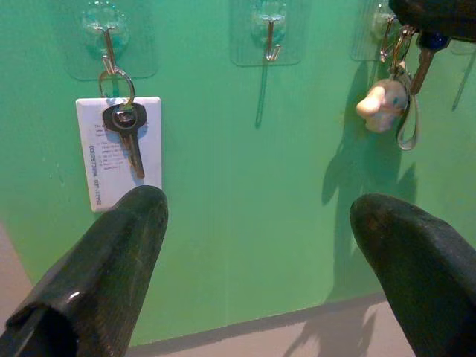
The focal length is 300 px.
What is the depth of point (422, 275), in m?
0.069
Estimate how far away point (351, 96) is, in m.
0.241
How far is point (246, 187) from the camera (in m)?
0.263
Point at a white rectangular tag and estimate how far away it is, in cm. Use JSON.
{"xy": [122, 149], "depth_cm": 20.9}
